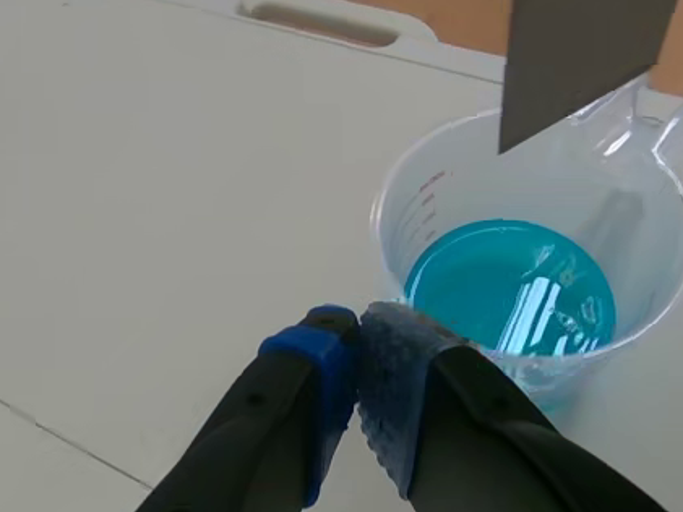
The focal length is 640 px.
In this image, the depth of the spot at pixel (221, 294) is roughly 296 mm.
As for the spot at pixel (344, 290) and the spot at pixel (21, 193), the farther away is the spot at pixel (21, 193).
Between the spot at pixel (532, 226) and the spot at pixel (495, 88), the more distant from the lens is the spot at pixel (495, 88).
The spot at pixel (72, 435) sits 268 mm from the camera.
